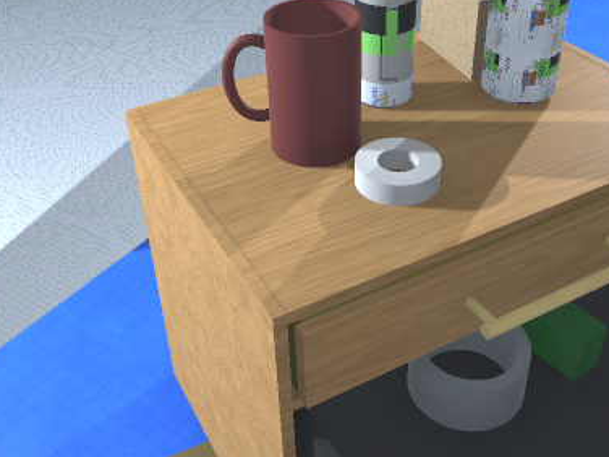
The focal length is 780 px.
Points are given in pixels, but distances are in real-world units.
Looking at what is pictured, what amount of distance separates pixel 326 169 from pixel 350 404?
195mm

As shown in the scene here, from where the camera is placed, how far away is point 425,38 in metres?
0.801

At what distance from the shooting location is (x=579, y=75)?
2.424ft

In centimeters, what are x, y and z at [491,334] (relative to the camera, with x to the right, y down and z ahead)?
(12.9, 7.3, 54.3)

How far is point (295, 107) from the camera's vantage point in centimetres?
59.9

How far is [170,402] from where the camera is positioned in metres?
0.897

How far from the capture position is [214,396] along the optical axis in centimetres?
74.9

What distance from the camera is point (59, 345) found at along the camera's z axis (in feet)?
3.187

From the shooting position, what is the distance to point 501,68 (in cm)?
68.0

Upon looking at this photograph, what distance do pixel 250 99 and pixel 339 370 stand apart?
29.2 cm

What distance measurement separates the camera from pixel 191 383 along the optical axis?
0.840 m

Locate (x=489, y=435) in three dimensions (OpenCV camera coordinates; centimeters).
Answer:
(14.6, 16.2, 62.6)
